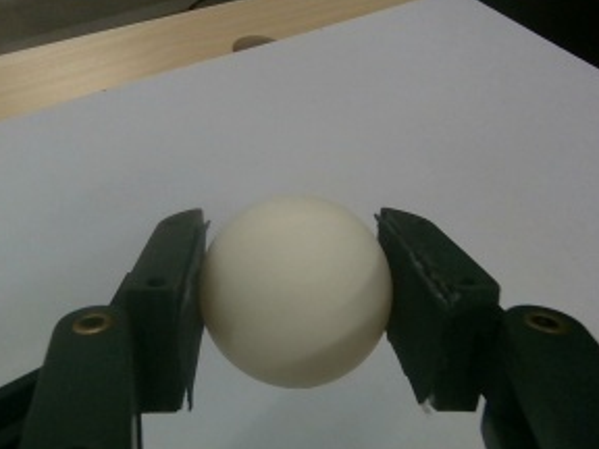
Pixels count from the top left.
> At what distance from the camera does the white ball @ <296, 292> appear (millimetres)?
78
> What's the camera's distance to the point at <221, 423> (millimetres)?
183
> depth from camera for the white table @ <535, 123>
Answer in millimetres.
367
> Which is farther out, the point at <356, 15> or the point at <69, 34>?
point at <69, 34>
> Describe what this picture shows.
A gripper with two dark jaws holds a pale round ball above a plain white surface, with a strip of light wood visible behind it.
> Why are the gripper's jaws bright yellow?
The gripper's jaws aren't yellow; they are dark, close to black.
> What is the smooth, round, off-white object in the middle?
It looks like a plain white ball.
